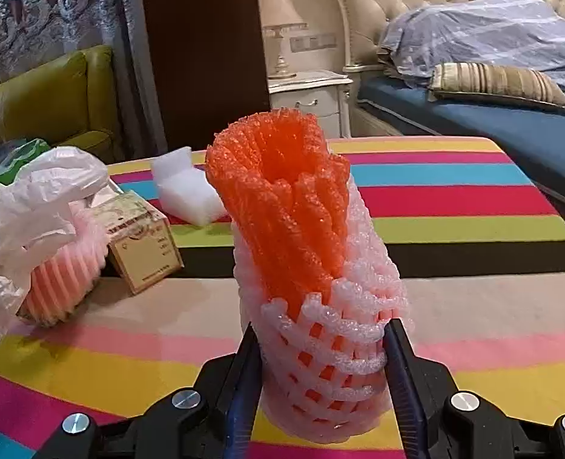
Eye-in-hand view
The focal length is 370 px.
Comparing how far the spot at <516, 123> and the spot at <337, 21> are from the camera, the nearer is the spot at <516, 123>.
Seen from the camera, of the spot at <116, 117> and the spot at <245, 193> the further one is the spot at <116, 117>.
From the viewpoint of this photo, the spot at <553, 278> is 0.22 m away.
The distance between the lens and the spot at <442, 27> is 1.42 m.
